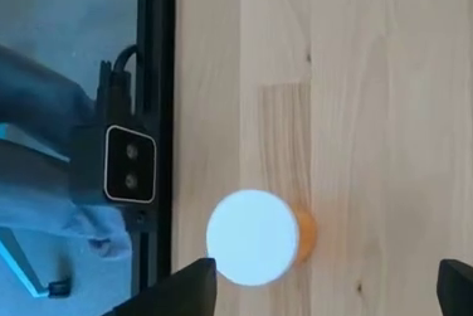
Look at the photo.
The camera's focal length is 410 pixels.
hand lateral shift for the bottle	left by 3 cm
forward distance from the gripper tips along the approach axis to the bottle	8 cm
